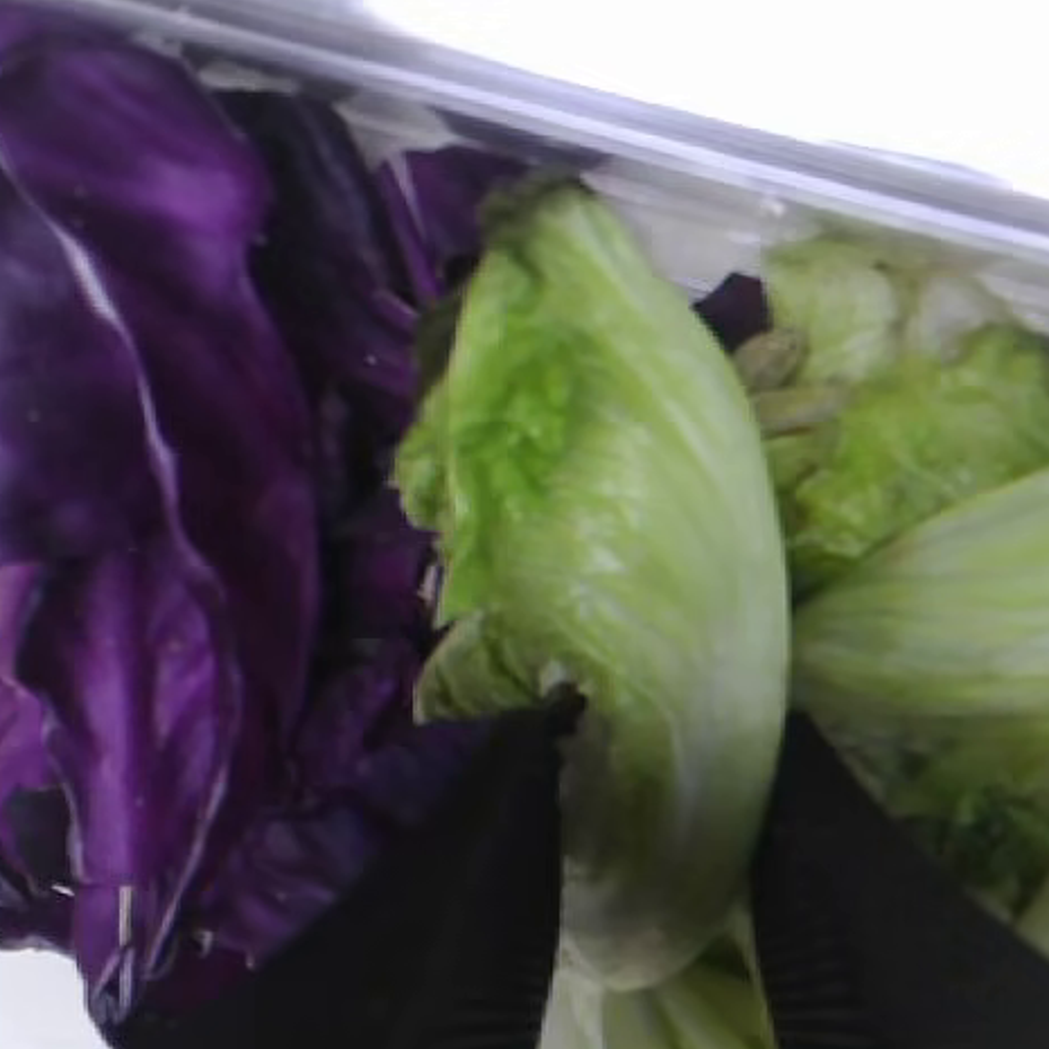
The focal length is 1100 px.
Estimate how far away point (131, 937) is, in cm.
13.7
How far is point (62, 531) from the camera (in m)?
0.12
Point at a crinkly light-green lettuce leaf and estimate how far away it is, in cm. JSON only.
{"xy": [607, 553], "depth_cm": 10.3}
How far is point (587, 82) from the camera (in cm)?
13.4
